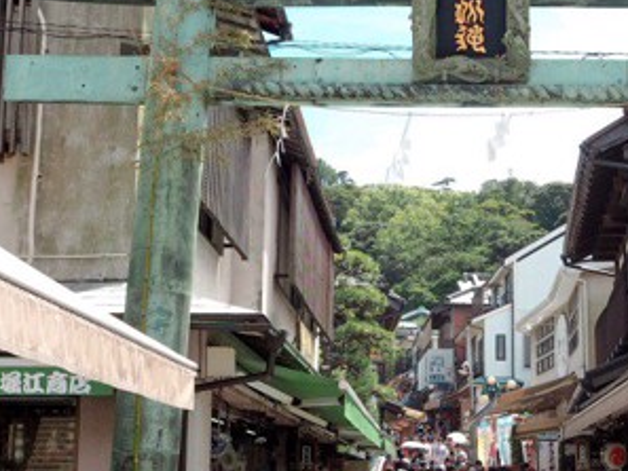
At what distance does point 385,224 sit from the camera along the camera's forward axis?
2870 inches

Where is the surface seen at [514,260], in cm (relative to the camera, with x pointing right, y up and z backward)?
(811, -101, -4513)

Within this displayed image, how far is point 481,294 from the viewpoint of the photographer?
63.4 meters

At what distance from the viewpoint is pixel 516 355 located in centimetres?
4595

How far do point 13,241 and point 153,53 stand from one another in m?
3.03

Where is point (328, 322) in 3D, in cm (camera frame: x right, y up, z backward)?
(36, -202, -2636)

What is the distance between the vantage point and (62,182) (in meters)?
11.0

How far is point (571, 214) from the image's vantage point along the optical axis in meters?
23.8

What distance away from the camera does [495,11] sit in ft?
27.9

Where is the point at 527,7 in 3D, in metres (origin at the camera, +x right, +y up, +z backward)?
(1.61, 1.72, -8.47)

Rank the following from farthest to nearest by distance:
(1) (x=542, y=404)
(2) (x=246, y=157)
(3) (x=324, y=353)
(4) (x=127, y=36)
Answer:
(3) (x=324, y=353), (1) (x=542, y=404), (2) (x=246, y=157), (4) (x=127, y=36)

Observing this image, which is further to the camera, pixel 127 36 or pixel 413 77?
pixel 127 36

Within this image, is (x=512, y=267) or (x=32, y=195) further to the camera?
(x=512, y=267)

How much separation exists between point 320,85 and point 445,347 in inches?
2384

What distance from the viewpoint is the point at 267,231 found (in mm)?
17621

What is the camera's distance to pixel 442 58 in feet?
27.9

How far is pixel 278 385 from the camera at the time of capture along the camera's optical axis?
12353 millimetres

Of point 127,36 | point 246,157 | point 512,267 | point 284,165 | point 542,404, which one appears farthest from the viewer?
point 512,267

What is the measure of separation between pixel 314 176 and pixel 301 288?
204 centimetres

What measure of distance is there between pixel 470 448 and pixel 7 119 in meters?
42.0

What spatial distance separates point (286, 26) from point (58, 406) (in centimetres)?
670

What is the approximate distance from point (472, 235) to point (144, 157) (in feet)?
212

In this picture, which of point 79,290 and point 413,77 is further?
point 79,290
